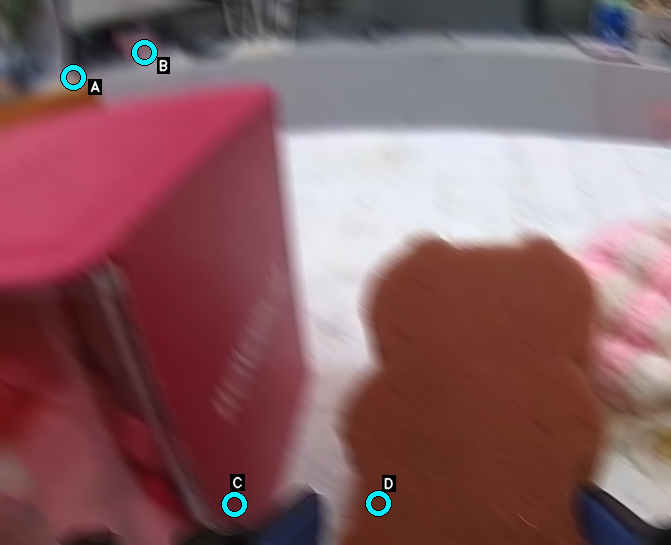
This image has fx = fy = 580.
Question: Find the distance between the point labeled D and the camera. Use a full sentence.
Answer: The point labeled D is at a depth of 144 mm.

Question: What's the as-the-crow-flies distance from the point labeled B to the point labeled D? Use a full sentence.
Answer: The distance of the point labeled B from the point labeled D is about 1989 mm.

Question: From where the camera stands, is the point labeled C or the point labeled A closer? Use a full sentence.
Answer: From the camera's viewpoint, the closer of the point labeled C and the point labeled A is the point labeled C.

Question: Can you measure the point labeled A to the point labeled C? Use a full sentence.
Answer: Taking depth into account, the point labeled A and the point labeled C are 2029 mm apart.

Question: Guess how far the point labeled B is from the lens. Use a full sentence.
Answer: The distance between the lens and the point labeled B is 1819 mm.

